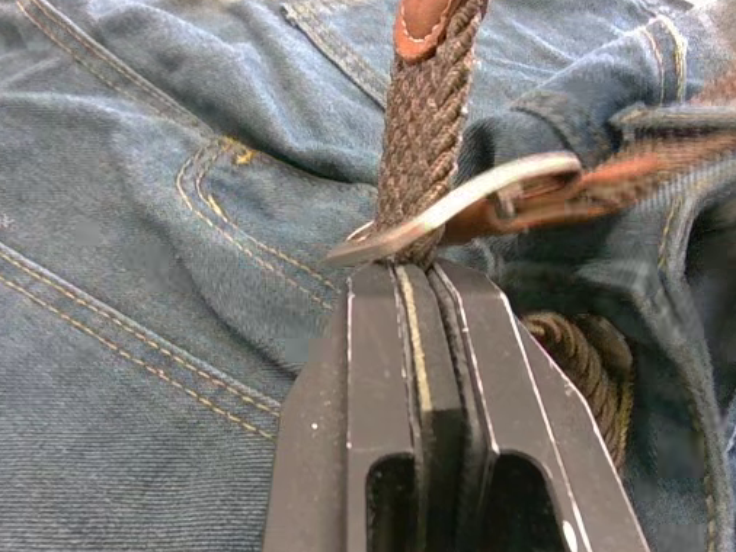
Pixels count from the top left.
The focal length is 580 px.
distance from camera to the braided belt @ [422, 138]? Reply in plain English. About 89 millimeters.
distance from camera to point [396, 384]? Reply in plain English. About 62 millimeters.
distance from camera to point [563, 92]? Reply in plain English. About 127 millimeters.
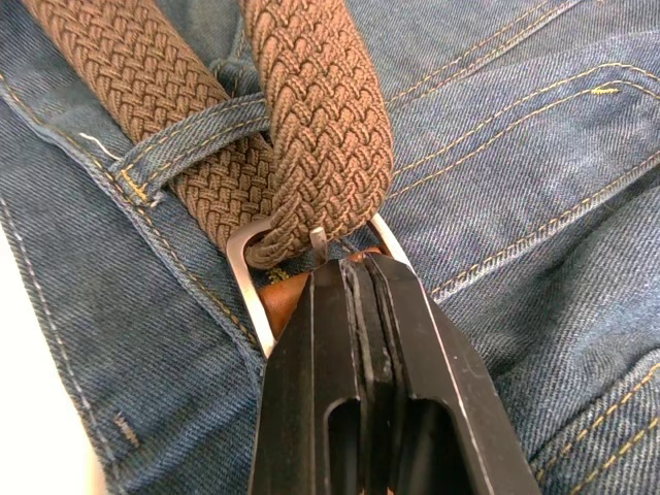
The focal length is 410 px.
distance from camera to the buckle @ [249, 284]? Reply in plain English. About 92 millimeters.
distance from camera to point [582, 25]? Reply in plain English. About 150 millimeters.
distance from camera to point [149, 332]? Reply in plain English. About 97 millimeters.
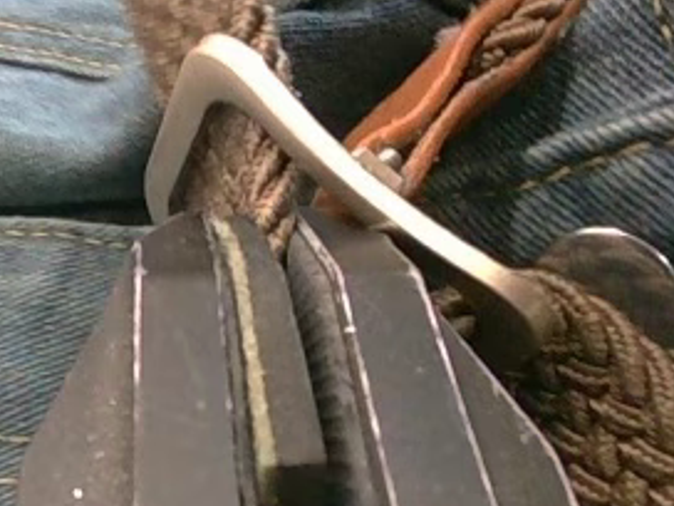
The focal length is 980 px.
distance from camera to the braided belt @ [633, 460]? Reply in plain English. About 86 millimeters.
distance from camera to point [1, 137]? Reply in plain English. About 156 millimeters.
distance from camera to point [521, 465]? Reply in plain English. About 65 millimeters.
